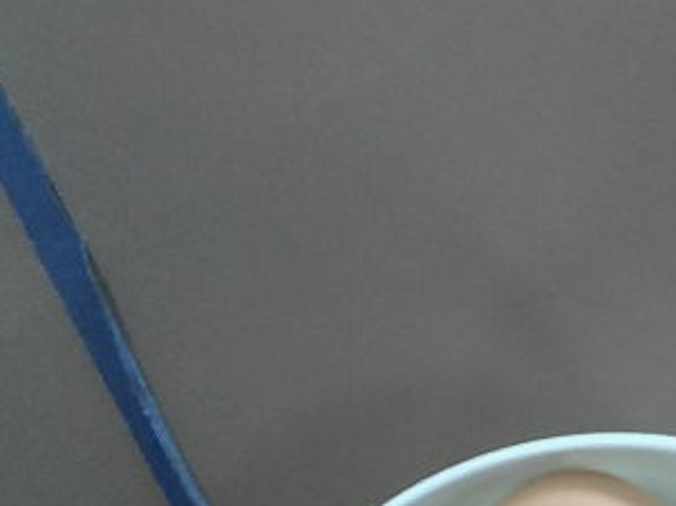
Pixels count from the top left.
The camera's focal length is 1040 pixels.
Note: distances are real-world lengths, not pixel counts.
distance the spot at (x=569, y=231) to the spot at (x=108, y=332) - 95 millimetres
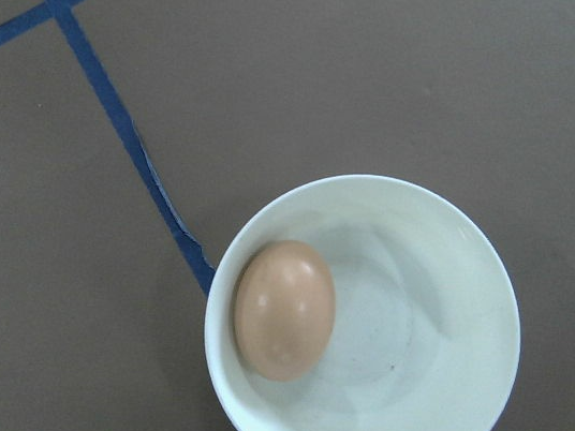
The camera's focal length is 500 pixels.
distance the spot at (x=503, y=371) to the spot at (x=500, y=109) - 129 millimetres
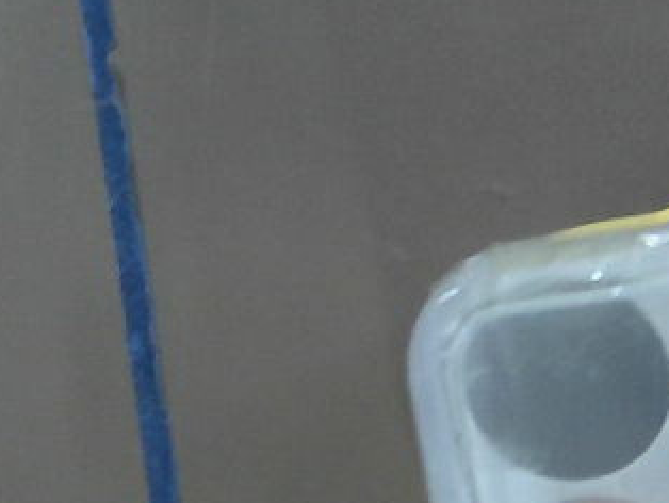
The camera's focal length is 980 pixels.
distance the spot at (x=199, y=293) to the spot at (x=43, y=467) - 77 millimetres
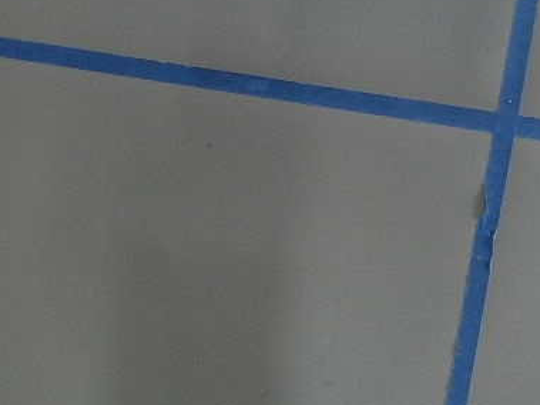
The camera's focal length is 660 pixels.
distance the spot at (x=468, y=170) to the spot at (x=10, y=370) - 256 millimetres
